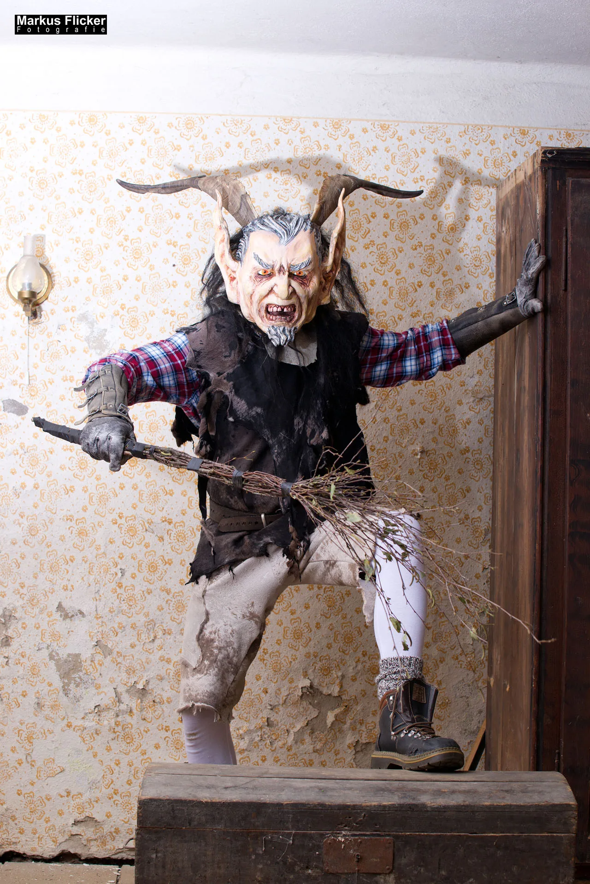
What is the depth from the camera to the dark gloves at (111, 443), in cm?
408.0
